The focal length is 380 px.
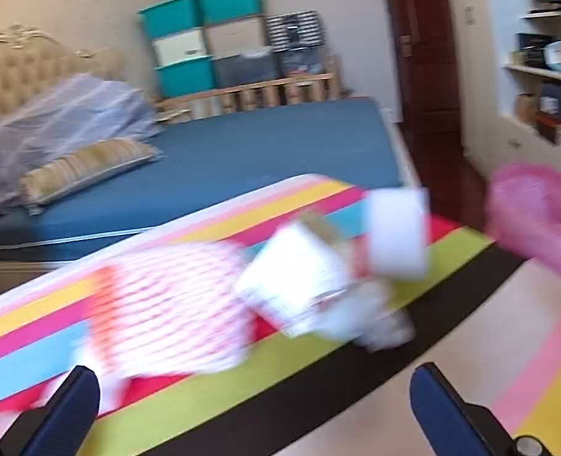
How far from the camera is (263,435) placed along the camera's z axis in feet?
0.632

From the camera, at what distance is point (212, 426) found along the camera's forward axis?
0.661 feet

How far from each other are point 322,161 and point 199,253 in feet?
2.929

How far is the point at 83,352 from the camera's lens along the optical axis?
0.712ft

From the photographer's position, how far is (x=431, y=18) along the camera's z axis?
3191mm

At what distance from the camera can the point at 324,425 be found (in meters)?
0.194

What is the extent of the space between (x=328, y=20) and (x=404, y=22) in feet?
2.636

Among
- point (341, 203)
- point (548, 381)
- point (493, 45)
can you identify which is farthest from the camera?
point (493, 45)

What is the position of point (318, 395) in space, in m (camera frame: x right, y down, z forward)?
(0.024, 0.102, 0.215)

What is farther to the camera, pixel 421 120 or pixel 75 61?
pixel 421 120

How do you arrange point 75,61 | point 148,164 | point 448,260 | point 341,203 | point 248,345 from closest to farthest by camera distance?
point 248,345
point 448,260
point 341,203
point 148,164
point 75,61

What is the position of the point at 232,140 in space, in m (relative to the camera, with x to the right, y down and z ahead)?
(-0.193, -0.362, 1.535)

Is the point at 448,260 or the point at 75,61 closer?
the point at 448,260

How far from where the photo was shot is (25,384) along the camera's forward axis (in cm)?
24.2

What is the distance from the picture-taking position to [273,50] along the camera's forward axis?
309.5 centimetres

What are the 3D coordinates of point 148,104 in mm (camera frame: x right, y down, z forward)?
(-828, -808, 2246)

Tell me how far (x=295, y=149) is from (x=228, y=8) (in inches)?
97.71

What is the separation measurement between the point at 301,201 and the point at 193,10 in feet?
10.880

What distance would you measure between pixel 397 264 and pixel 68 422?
10.44 inches

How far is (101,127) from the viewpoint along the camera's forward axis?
182.1cm

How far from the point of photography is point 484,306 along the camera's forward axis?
0.262m

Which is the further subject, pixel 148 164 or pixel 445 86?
pixel 445 86

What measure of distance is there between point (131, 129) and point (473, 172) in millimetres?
2425
